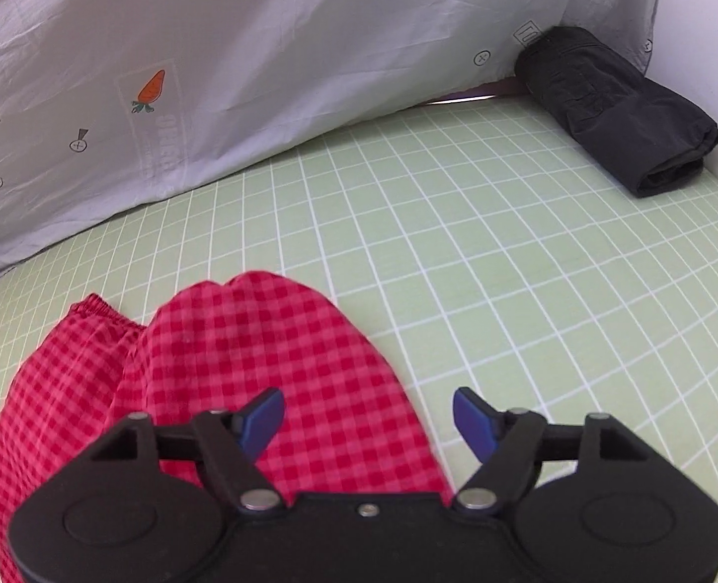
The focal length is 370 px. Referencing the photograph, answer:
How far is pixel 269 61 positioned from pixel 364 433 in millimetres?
405

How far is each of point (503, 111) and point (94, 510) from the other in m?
0.598

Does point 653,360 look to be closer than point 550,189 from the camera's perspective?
Yes

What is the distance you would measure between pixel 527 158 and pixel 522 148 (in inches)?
1.00

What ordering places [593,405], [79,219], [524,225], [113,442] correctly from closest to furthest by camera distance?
[113,442], [593,405], [524,225], [79,219]

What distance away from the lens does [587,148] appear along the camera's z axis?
37.8 centimetres

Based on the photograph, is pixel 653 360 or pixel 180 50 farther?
pixel 180 50

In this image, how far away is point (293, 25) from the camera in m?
0.335

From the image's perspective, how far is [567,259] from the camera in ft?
0.958

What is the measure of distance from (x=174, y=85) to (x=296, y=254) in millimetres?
288

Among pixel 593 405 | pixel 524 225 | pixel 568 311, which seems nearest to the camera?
pixel 593 405

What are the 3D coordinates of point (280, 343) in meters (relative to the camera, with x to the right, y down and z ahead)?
(-0.055, 0.036, 0.254)

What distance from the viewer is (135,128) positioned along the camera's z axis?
1.326 feet

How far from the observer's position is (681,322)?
0.756ft

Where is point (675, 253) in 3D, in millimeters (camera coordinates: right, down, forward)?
(322, -42, 276)

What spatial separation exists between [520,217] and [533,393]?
0.596 feet

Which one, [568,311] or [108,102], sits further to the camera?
[108,102]

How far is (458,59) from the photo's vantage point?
1.336 feet

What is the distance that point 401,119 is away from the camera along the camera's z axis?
1.612ft

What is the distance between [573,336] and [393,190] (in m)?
0.236

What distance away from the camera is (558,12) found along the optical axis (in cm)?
36.1

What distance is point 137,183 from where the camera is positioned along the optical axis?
18.12 inches

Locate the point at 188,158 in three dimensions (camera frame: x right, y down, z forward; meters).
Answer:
(-0.237, -0.185, 0.452)
